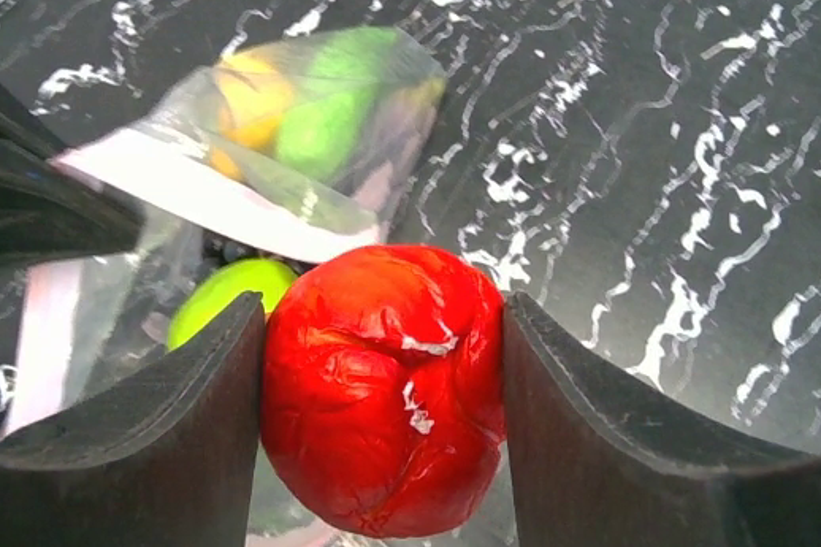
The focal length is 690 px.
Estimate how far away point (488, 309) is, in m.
0.136
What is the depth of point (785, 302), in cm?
39.9
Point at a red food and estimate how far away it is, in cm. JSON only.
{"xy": [381, 370], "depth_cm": 11.9}
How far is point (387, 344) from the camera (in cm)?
12.2
